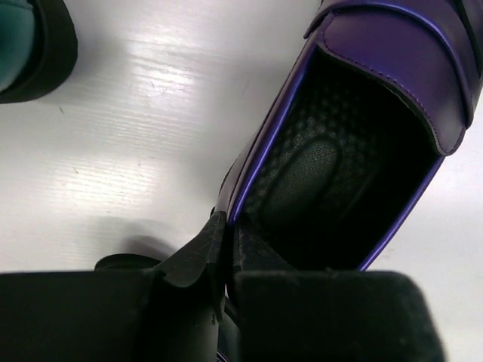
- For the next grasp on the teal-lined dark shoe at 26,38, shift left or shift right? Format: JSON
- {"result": "left"}
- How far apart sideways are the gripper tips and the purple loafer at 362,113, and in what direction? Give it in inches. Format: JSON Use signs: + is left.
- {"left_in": -3.1}
